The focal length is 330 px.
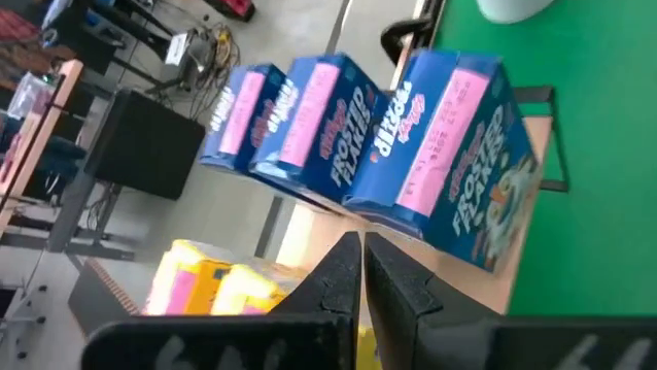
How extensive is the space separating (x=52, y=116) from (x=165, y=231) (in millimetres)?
1005

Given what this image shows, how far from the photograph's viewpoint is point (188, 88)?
9.596 ft

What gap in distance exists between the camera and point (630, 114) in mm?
309

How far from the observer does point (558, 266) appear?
305 millimetres

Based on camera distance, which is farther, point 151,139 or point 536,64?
point 151,139

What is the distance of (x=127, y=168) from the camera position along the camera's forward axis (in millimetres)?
2145

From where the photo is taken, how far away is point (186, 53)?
2935 millimetres

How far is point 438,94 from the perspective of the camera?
0.408 ft

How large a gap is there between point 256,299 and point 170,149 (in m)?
2.442

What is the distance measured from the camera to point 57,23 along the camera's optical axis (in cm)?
245.3

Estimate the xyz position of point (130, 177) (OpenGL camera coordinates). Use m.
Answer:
(-1.287, 0.047, -2.165)

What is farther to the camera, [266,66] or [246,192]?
[246,192]

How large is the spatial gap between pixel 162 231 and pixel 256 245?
108.1cm

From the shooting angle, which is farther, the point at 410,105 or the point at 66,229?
the point at 66,229

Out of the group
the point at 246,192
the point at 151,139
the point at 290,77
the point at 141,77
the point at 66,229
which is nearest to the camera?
the point at 290,77

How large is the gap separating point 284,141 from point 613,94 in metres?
0.347

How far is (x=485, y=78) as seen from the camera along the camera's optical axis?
0.121m

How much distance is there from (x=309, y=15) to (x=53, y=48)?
220.5 centimetres

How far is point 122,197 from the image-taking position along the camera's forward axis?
121.25 inches

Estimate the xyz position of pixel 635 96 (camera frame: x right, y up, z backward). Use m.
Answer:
(0.292, 0.084, -0.312)

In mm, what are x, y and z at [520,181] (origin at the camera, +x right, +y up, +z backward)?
(103, 2, -176)

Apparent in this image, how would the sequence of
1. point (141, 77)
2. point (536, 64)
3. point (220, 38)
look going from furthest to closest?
point (141, 77) → point (220, 38) → point (536, 64)

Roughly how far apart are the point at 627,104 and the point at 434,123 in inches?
12.47
